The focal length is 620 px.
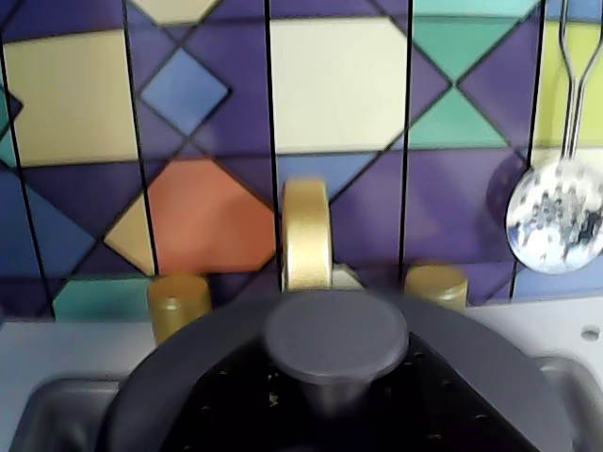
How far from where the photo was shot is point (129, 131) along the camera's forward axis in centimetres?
25.9

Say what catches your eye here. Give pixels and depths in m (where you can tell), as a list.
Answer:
- gold faucet (307, 234): 0.204 m
- slotted spoon (556, 220): 0.269 m
- dark gray lid (335, 330)

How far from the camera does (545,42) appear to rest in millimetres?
252

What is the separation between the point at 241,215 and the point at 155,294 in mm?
52

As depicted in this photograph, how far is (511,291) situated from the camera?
0.31 meters

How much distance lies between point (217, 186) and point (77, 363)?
0.10 m

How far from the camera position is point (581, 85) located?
0.26 metres

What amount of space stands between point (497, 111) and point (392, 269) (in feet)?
0.29

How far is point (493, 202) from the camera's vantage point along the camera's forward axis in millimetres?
285

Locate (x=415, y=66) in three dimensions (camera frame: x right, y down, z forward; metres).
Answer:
(0.038, -0.065, 0.253)

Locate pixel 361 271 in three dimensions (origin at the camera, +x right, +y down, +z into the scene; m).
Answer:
(0.018, 0.024, 0.298)

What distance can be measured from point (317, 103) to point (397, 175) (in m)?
0.05

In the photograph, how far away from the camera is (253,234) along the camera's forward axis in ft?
0.93

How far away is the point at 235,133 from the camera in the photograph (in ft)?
0.86

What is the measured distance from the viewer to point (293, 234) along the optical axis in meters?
0.20
